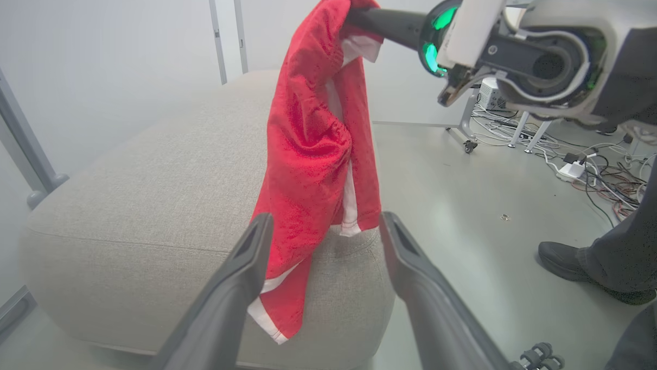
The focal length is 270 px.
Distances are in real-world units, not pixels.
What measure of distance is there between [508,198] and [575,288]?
0.365 meters

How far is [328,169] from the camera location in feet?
0.622

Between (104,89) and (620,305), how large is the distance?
1429 mm

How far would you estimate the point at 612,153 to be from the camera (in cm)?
119.8

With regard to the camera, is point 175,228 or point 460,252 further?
point 460,252

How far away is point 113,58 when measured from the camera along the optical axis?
0.717 m

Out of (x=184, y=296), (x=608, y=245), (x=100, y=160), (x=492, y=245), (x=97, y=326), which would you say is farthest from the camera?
(x=492, y=245)

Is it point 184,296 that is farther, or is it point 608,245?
point 608,245

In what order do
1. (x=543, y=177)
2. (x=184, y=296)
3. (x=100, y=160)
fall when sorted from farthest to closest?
(x=543, y=177) → (x=100, y=160) → (x=184, y=296)

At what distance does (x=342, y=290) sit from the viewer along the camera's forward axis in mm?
312

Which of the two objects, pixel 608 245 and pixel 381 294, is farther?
pixel 608 245

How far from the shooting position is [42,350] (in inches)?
18.94

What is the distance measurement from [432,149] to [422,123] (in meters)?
0.198

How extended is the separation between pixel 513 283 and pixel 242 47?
1.363 metres

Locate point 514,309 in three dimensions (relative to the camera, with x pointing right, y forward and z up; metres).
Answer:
(0.416, 0.586, -0.281)

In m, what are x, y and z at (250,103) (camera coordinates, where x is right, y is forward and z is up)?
(-0.185, 0.630, 0.194)

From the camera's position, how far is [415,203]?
0.888 m

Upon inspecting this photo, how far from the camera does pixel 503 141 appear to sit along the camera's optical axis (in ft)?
4.359

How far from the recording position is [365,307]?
12.89 inches

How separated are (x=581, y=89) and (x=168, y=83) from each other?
1126 millimetres

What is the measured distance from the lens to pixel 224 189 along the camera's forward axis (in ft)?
1.192

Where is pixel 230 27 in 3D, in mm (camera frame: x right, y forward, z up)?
(-446, 1190, 716)

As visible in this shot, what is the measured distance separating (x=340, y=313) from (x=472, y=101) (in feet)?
4.081
